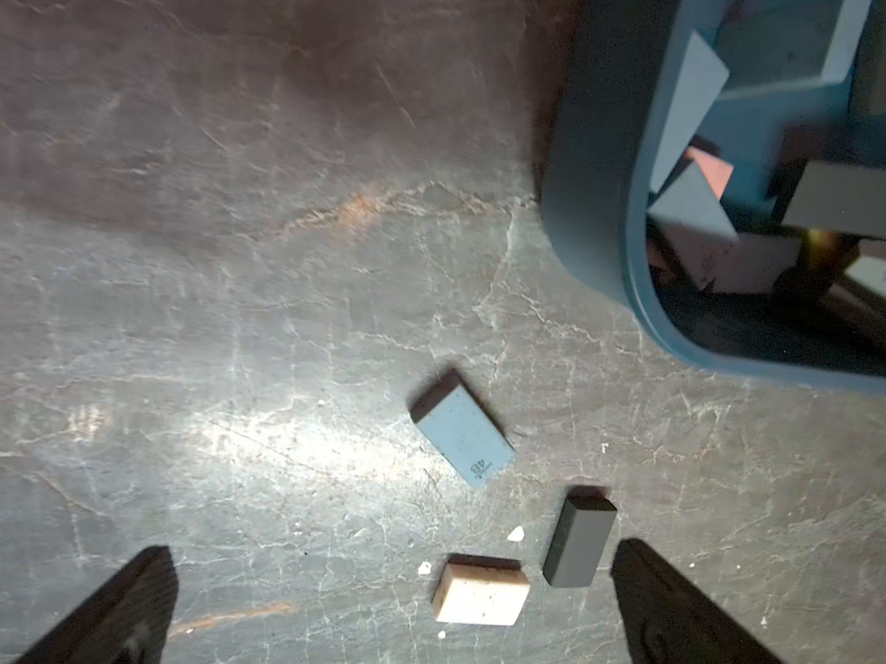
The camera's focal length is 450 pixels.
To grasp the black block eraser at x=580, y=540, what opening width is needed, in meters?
0.03 m.

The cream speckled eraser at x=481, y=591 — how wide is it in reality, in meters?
0.03 m.

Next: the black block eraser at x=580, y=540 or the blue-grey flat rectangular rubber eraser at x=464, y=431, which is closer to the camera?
The blue-grey flat rectangular rubber eraser.

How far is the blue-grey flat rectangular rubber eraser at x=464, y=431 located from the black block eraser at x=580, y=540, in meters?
0.09 m.

